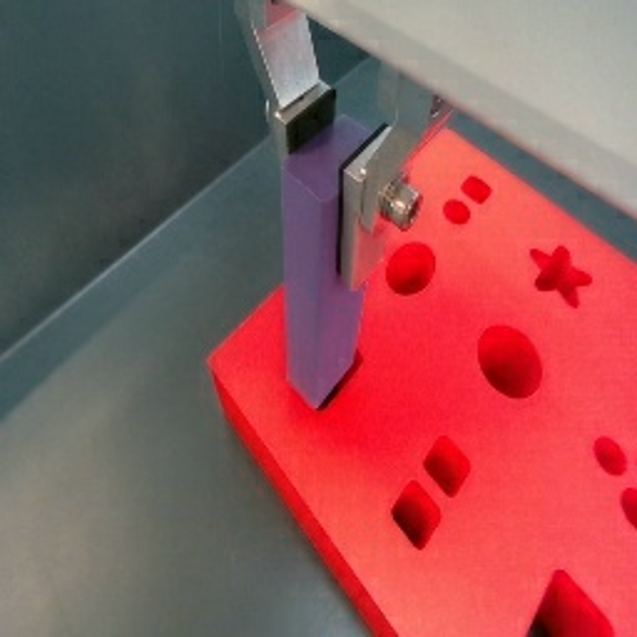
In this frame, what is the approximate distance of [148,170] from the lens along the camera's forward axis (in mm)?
297

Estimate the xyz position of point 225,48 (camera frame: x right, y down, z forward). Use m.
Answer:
(-0.070, -0.164, 0.311)

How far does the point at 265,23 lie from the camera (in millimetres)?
111

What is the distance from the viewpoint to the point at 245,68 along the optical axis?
32.9 cm

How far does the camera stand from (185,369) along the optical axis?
10.34 inches

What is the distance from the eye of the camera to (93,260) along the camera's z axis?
0.945 feet

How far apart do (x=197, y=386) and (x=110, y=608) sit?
0.10m

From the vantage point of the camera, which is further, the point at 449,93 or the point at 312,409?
the point at 312,409

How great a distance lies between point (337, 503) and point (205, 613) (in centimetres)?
8.8

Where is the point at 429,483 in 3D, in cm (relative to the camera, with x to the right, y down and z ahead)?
(5.6, 5.9, 18.4)

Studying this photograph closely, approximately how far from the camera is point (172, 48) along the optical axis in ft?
0.93

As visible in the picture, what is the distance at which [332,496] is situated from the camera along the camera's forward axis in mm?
181

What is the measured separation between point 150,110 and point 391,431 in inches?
9.52

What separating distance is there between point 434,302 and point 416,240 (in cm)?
3.7

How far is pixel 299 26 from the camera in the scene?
0.12 metres

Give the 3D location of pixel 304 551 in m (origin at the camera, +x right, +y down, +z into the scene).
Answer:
(-0.004, 0.097, 0.215)

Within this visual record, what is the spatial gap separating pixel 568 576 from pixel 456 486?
0.05m

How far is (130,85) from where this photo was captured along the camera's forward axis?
0.888 feet

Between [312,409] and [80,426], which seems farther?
[80,426]

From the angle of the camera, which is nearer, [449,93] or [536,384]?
[449,93]

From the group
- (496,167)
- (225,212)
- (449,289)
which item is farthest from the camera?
(225,212)

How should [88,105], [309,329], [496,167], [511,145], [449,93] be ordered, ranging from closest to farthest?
1. [449,93]
2. [309,329]
3. [88,105]
4. [496,167]
5. [511,145]

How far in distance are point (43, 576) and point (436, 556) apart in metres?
0.20
